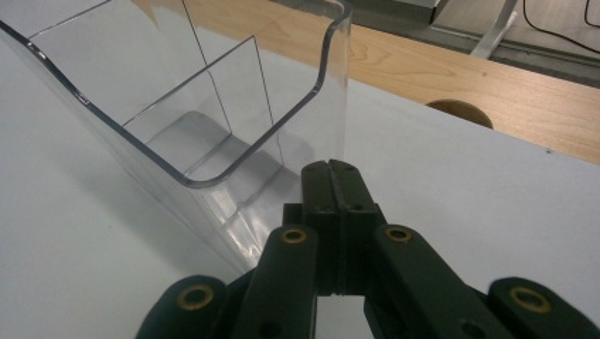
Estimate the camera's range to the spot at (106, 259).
15.3 centimeters
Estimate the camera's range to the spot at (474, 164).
16.9 centimeters
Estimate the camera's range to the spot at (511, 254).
13.9 centimeters
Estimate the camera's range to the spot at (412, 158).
17.5 centimeters
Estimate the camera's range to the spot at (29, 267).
15.4 centimeters
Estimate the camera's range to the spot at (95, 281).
14.6 centimeters
